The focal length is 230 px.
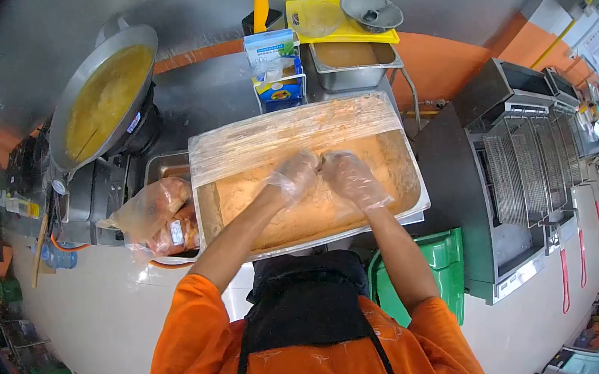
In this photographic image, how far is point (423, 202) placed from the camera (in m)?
0.475

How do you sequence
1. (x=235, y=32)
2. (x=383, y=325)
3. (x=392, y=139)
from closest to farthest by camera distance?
1. (x=383, y=325)
2. (x=392, y=139)
3. (x=235, y=32)

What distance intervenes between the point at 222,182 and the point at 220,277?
35.8 centimetres

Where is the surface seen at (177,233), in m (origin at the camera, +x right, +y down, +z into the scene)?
(-0.325, 0.127, 0.553)

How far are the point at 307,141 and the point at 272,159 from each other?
88 millimetres

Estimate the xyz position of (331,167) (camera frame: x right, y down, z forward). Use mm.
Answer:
(61, -38, 445)

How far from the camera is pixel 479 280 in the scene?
0.598m

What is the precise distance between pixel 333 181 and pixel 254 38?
380mm

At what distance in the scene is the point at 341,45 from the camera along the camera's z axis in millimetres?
665

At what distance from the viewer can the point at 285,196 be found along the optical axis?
0.397m

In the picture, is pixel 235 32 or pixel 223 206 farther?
pixel 235 32

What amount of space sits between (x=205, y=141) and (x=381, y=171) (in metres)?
0.483

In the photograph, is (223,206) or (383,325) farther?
(223,206)

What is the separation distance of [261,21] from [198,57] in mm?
558

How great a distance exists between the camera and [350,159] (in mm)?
422

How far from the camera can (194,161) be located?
520 millimetres

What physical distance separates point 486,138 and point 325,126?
0.567 metres

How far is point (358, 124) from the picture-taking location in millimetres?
526

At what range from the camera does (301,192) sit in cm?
41.9

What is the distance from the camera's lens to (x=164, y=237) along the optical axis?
544mm

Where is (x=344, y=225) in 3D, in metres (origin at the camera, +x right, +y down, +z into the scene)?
(0.120, 0.106, 0.617)

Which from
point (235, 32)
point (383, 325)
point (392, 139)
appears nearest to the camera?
point (383, 325)
